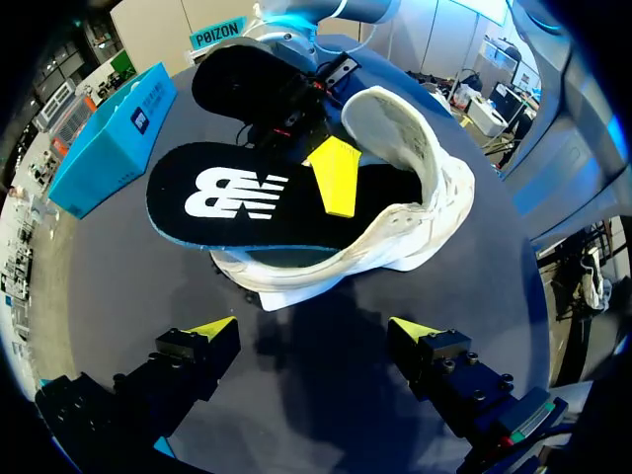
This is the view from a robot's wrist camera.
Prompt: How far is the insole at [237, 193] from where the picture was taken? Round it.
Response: 3 inches

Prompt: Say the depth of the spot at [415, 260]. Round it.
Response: 8 inches

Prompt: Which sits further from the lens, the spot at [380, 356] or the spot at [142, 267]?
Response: the spot at [142, 267]

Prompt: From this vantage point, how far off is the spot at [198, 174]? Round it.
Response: 3 inches

